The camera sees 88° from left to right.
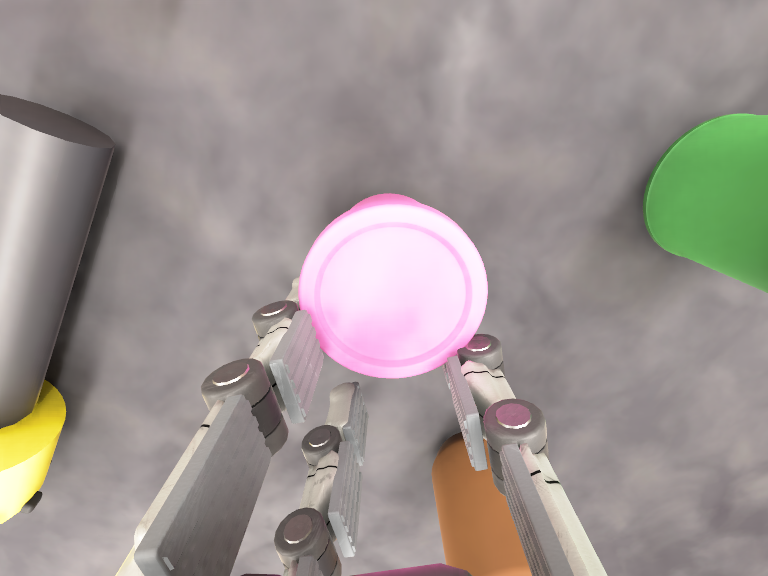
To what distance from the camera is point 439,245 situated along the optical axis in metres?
0.12

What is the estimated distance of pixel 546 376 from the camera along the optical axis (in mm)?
225

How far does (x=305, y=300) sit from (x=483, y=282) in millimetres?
56

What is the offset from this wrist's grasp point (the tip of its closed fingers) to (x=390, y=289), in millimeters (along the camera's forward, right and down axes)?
(-25, -1, -30)

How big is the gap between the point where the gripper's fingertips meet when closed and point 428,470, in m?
0.13

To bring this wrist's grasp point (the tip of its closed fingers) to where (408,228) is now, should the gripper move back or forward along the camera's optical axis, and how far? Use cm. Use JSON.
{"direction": "back", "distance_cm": 3.3}

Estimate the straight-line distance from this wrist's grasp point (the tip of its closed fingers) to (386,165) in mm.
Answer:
89

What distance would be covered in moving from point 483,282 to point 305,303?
0.06 meters

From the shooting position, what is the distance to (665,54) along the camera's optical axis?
0.16m

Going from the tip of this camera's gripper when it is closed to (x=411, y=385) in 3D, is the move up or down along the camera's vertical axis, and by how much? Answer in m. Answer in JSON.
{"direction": "down", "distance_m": 0.025}

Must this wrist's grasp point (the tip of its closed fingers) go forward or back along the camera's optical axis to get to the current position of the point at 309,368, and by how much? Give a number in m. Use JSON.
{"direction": "back", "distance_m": 0.037}

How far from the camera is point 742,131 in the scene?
5.95 inches

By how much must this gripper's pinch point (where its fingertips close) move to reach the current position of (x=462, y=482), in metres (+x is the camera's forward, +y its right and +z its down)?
(0.051, 0.037, 0.069)

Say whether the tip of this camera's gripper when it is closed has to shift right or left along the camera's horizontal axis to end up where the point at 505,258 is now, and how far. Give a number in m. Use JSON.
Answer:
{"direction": "right", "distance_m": 0.057}

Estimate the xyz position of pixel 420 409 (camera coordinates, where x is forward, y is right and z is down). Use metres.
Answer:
(0.231, 0.021, 0.071)

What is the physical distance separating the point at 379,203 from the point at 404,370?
0.06 m

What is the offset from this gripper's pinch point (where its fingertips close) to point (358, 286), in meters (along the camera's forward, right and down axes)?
(-0.026, -0.011, -0.031)

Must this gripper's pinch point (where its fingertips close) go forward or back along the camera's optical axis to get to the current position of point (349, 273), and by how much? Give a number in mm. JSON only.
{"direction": "back", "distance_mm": 27}

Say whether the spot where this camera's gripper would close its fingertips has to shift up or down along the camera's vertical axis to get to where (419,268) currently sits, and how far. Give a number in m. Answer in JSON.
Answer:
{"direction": "up", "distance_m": 0.036}

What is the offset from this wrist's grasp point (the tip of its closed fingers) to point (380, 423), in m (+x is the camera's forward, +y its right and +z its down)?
(0.083, -0.005, 0.050)
